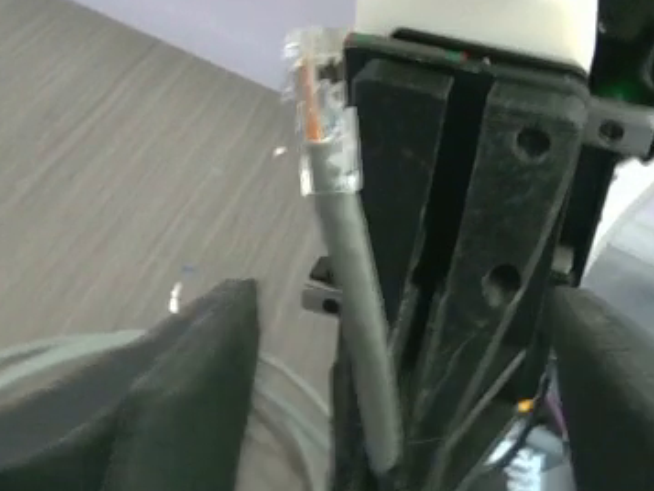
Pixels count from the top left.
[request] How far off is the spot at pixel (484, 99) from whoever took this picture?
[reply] 17.7 centimeters.
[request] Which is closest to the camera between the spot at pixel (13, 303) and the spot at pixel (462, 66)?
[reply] The spot at pixel (462, 66).
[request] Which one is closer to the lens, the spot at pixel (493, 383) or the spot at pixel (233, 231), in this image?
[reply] The spot at pixel (493, 383).
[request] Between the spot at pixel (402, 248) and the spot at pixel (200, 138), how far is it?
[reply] 53.7 centimeters.
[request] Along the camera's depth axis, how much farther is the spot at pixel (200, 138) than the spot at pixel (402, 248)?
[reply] 51.4 centimeters.
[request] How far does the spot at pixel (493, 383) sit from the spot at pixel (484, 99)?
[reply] 6.8 centimeters.
